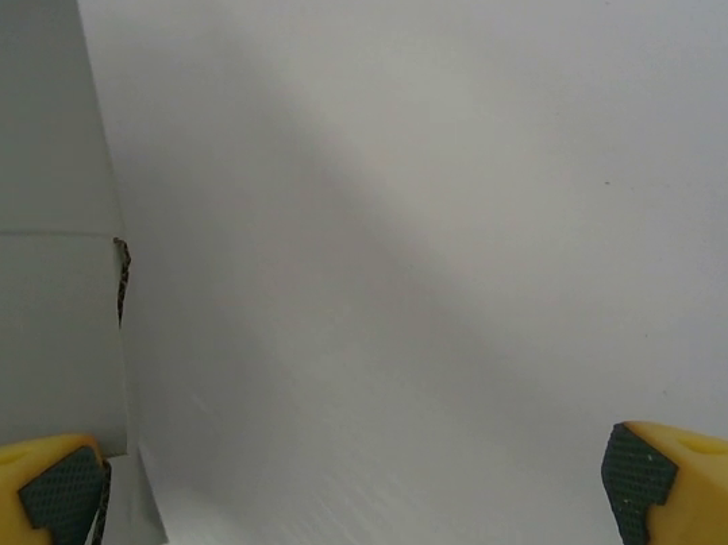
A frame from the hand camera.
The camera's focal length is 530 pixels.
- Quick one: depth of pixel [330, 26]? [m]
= 0.285
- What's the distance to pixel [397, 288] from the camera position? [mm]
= 237
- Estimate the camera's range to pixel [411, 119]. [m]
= 0.265
